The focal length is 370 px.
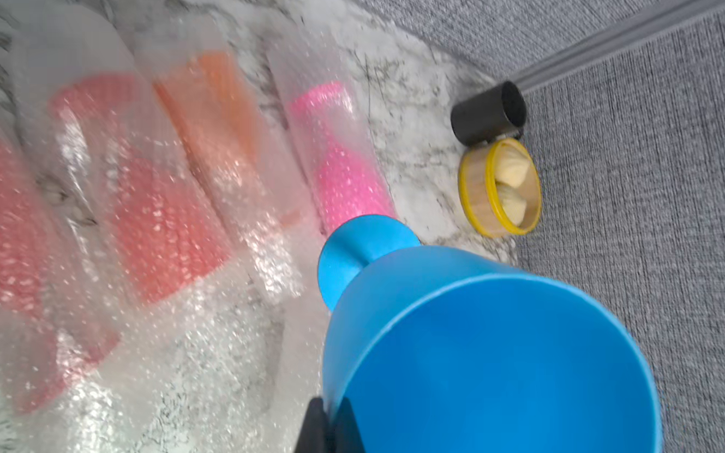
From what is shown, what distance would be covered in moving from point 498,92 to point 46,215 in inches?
24.47

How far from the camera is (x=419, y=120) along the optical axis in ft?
2.044

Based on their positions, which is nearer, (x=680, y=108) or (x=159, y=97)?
(x=159, y=97)

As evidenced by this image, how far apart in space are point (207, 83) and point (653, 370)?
2.547 ft

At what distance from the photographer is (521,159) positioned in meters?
0.672

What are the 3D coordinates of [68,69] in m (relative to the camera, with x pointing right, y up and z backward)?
(-0.219, 0.110, -0.243)

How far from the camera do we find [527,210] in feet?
2.245

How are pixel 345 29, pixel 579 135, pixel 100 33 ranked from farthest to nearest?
pixel 579 135, pixel 345 29, pixel 100 33

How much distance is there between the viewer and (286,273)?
13.59 inches

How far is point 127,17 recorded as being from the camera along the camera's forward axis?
0.336 metres

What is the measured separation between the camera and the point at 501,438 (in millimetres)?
128

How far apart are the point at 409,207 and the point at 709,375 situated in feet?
1.629

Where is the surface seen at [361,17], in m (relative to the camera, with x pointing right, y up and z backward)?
(-0.004, 0.307, -0.560)

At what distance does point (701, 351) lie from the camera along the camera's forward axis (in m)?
0.625

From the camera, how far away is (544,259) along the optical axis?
0.800m

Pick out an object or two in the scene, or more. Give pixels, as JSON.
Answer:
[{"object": "bare blue wine glass", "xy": [493, 384]}]

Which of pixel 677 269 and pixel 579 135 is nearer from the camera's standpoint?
pixel 677 269

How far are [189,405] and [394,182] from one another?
38.1 cm
